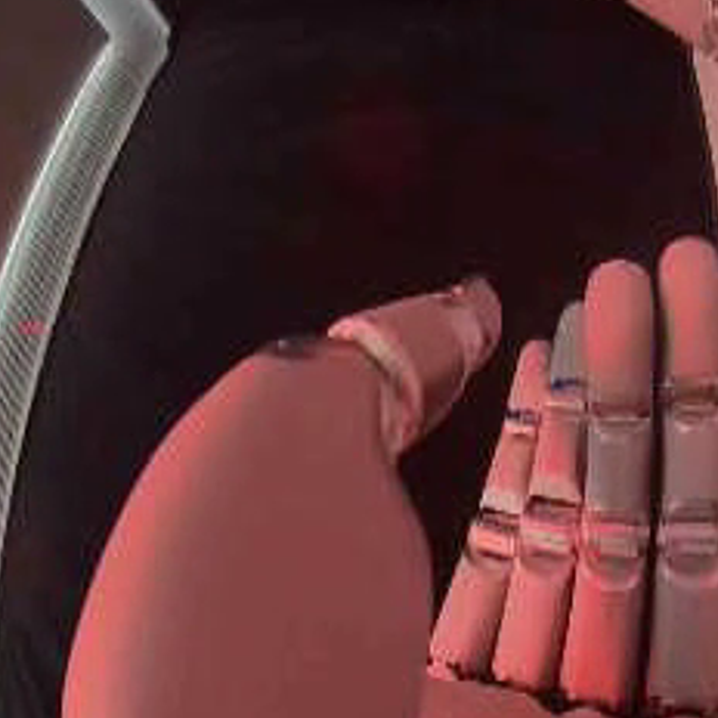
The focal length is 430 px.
Question: Along the viewing direction, how far away is the spot at pixel (605, 150), in millimeters? A rough figure will do.
Answer: 596 mm

Question: The spot at pixel (147, 38) — depth, in millimeters? A rough figure will do.
Answer: 1293 mm

Question: What's the as-the-crow-flies distance from the spot at pixel (246, 47) to the spot at pixel (605, 150), in millimeters? A rough figure will do.
Answer: 960 mm

Question: In this picture, how far from the camera is the spot at pixel (91, 85), in millimeters? A rough figure will do.
Answer: 1185 mm

Question: Please give distance of the spot at pixel (91, 85) from the spot at pixel (419, 106). [millimeters] A rough figure will do.
Answer: 1157 mm

